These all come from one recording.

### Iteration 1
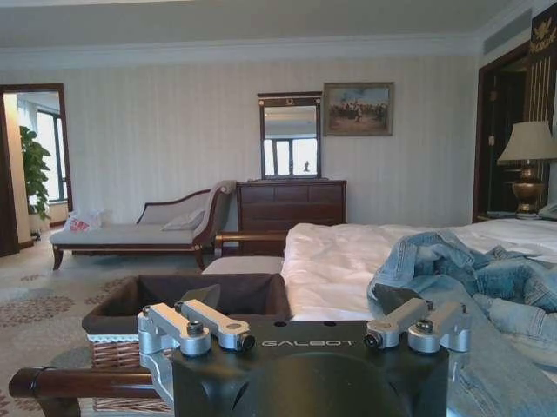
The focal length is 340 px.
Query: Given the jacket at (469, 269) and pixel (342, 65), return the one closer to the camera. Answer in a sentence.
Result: Comparing how far the jacket at (469, 269) and pixel (342, 65) are from the camera, the nearer is the jacket at (469, 269).
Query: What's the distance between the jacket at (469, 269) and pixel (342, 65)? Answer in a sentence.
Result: Measured point to point, the jacket at (469, 269) and pixel (342, 65) are 3.75 m apart.

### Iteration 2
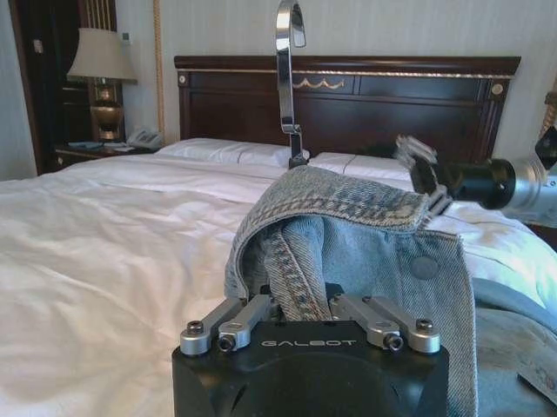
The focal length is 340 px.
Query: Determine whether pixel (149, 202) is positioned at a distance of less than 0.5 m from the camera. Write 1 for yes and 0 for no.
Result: 0
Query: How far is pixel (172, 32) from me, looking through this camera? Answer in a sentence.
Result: The distance from the camera to pixel (172, 32) is 2.32 m.
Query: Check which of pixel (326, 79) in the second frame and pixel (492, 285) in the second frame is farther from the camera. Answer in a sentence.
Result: Between pixel (492, 285) in the second frame and pixel (326, 79) in the second frame, the one that lies farther from the camera is pixel (326, 79) in the second frame.
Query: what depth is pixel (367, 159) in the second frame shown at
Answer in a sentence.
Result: The z-distance from the camera to pixel (367, 159) in the second frame shown is 1.72 m.
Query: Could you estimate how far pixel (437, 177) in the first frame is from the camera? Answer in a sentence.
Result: The picture puts pixel (437, 177) in the first frame at a depth of 4.11 m.
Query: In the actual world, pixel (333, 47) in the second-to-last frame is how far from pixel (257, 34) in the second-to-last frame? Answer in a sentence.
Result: A straight line from pixel (333, 47) in the second-to-last frame to pixel (257, 34) in the second-to-last frame would be 0.90 m long.
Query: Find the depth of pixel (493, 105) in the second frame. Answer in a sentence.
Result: In camera coordinates, pixel (493, 105) in the second frame has a depth of 1.66 m.
